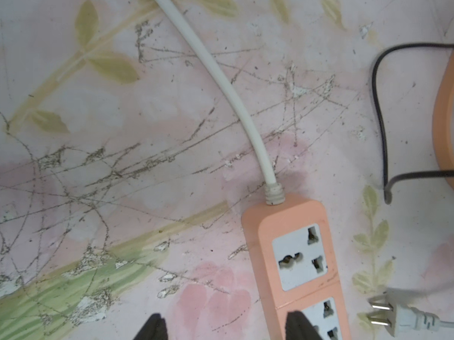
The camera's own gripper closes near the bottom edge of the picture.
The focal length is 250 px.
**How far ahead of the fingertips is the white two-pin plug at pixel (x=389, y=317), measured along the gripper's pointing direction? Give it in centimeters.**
7.9 centimeters more.

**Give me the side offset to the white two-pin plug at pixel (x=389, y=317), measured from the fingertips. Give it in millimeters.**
137 millimeters to the right, more or less.

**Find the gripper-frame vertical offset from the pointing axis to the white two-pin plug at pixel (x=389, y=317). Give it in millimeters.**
Move 101 millimeters down.

